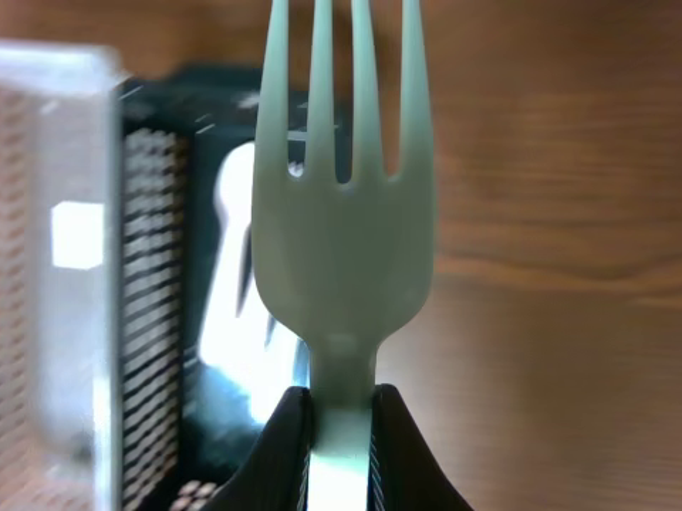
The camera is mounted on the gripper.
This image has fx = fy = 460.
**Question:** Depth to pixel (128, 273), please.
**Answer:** About 0.260 meters

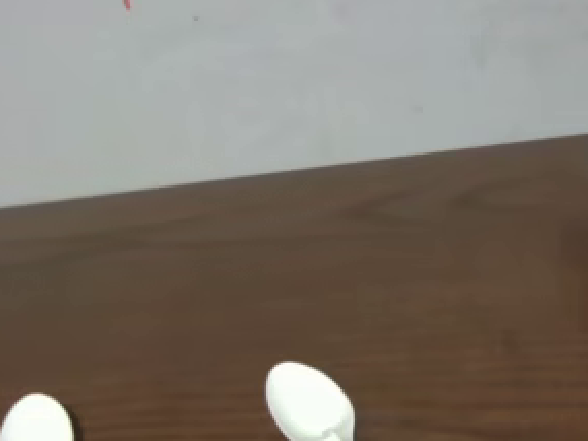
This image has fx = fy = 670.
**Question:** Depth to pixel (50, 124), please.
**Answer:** About 0.613 meters

